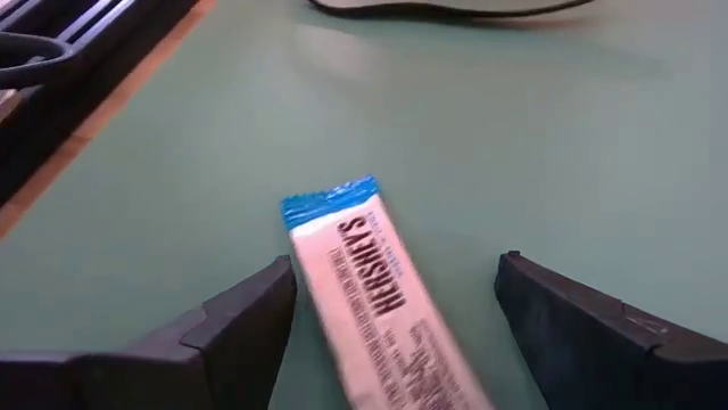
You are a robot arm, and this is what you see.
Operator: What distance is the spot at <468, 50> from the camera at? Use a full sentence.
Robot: The depth of the spot at <468, 50> is 14.6 centimeters.
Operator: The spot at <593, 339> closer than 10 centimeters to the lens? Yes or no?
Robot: yes
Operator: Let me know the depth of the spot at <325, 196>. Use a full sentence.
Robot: The spot at <325, 196> sits 12.0 centimeters from the camera.
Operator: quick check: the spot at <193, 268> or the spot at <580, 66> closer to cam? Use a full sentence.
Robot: Of the spot at <193, 268> and the spot at <580, 66>, the camera is closer to the spot at <193, 268>.
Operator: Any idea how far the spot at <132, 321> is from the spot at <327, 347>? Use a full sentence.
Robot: The direct distance between the spot at <132, 321> and the spot at <327, 347> works out to 5.9 centimeters.
